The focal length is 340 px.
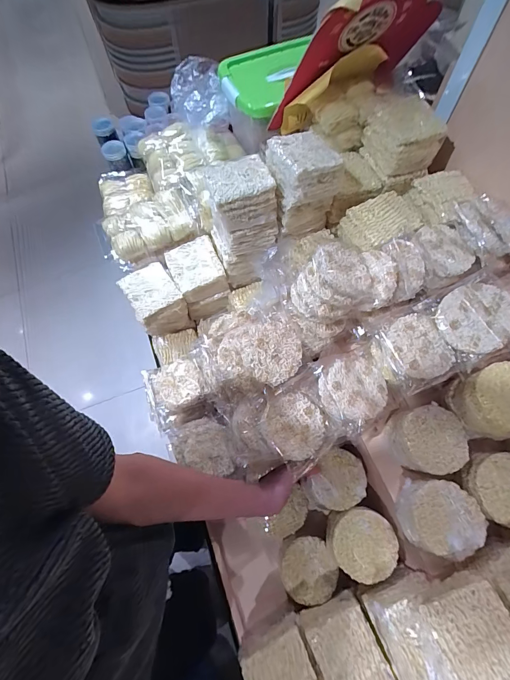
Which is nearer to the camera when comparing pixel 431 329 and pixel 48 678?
pixel 48 678

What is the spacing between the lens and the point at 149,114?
40.20 inches

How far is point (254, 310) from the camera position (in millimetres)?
659

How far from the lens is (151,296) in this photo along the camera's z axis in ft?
2.529

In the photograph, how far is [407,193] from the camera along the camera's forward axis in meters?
0.730

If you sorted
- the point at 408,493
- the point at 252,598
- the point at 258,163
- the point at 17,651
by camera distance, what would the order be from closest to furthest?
the point at 17,651, the point at 408,493, the point at 258,163, the point at 252,598

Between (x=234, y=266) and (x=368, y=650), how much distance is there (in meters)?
0.753

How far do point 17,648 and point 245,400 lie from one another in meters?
0.422

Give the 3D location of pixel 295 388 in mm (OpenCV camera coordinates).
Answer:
(73, 88, 618)

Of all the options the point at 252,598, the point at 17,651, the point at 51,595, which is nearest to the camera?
the point at 17,651

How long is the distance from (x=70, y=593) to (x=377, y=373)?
0.536 meters

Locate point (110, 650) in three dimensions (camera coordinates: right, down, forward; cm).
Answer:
(-15.3, 32.8, 36.0)

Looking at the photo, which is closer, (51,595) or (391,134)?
(51,595)

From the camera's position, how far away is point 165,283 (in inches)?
31.10

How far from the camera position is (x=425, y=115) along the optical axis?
693mm

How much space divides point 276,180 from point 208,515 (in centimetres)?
60.7

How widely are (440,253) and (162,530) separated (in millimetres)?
661

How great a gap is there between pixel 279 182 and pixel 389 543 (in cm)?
70.2

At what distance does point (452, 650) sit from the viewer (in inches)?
16.68

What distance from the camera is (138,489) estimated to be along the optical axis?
17.23 inches

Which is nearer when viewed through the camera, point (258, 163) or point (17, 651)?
point (17, 651)

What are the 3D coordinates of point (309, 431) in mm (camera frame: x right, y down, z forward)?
(97, 161, 603)

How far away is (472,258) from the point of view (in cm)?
61.4
